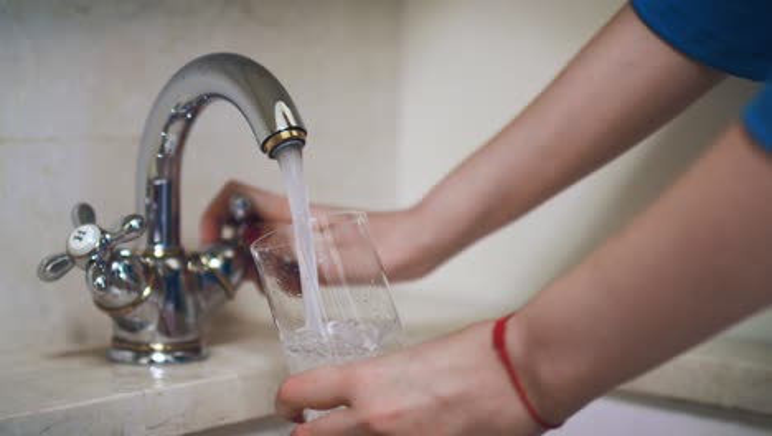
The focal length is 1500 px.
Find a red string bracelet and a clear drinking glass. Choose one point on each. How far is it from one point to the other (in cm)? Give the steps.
Red string bracelet: pixel (515, 374), depth ≈ 76.5 cm
Clear drinking glass: pixel (337, 293), depth ≈ 89.3 cm
Offset in the image plane ≈ 10.1 cm
Depth offset = 89.3 - 76.5 = 12.8 cm
Straight-line distance = √(offset in the image plane² + depth offset²) = √(10.1² + 12.8²) = 16.3 cm
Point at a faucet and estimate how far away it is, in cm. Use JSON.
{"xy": [164, 268], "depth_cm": 96.5}
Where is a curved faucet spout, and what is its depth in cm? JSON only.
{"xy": [182, 118], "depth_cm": 94.6}
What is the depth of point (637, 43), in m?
0.94
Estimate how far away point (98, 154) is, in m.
1.02
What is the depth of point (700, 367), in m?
0.99
